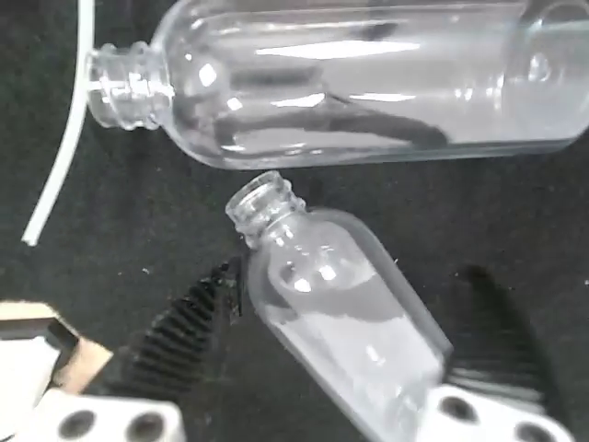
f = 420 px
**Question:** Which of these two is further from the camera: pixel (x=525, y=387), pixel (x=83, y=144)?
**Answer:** pixel (x=83, y=144)

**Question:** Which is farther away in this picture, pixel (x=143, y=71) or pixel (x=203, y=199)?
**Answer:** pixel (x=203, y=199)

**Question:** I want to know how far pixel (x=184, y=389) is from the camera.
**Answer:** 8.6cm

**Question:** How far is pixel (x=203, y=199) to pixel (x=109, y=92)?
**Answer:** 4.6cm

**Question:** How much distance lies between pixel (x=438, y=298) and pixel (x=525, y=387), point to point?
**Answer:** 7.1cm

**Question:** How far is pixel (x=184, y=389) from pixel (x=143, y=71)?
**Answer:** 6.8cm

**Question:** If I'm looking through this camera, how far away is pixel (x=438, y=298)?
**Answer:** 14.8cm

